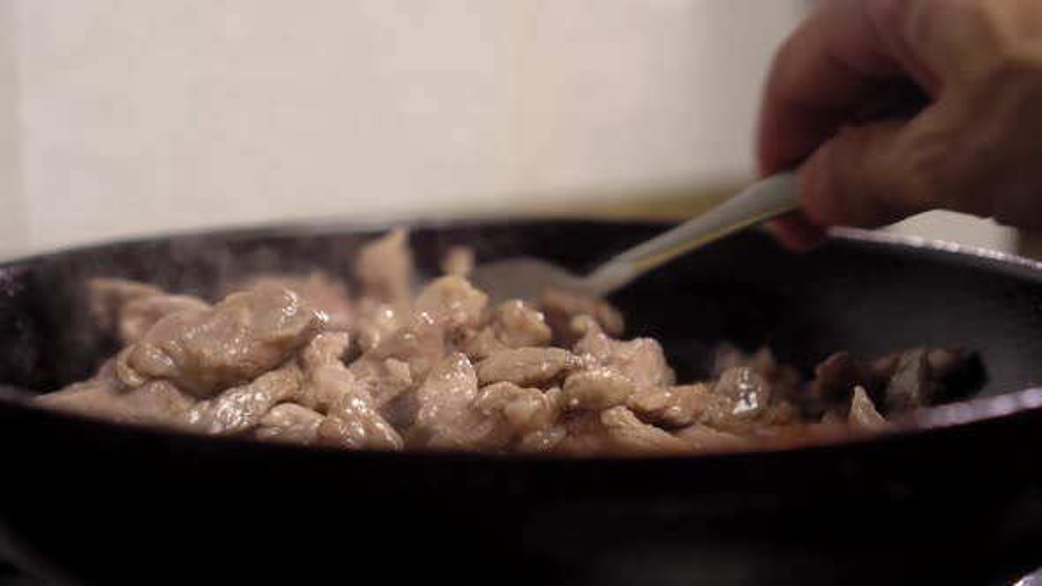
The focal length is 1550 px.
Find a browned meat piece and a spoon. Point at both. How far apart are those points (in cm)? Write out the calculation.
Browned meat piece: at (223, 343), depth ≈ 37.7 cm
Spoon: at (643, 253), depth ≈ 45.7 cm
Difference across the image ≈ 11.1 cm
Depth difference = 45.7 - 37.7 = 8.0 cm
Total distance = sqrt(difference across the image^2 + depth difference^2) = sqrt(11.1^2 + 8.0^2) = 13.7 cm
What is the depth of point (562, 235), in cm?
50.6
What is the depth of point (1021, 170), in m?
0.35
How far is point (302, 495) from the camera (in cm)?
27.3
